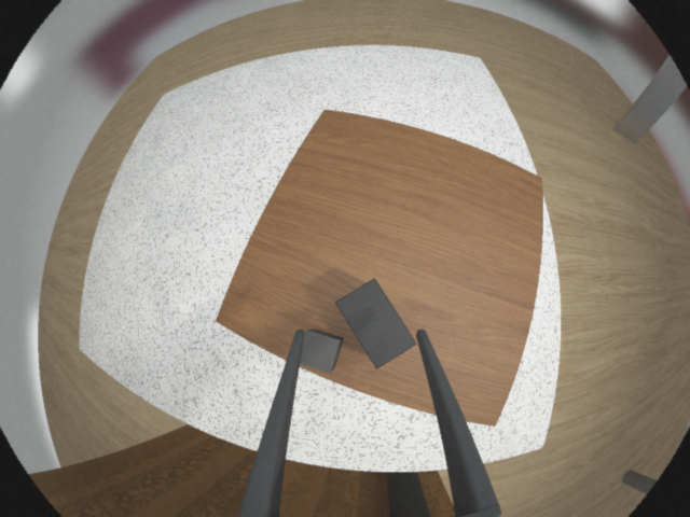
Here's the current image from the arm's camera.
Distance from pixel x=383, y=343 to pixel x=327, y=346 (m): 0.056 meters
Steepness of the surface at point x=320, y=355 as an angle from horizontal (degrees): 0°
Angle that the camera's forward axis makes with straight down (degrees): 16°
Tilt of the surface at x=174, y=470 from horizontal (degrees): 90°
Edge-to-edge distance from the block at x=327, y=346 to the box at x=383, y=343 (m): 0.016 meters
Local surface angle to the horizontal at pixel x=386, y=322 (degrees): 0°
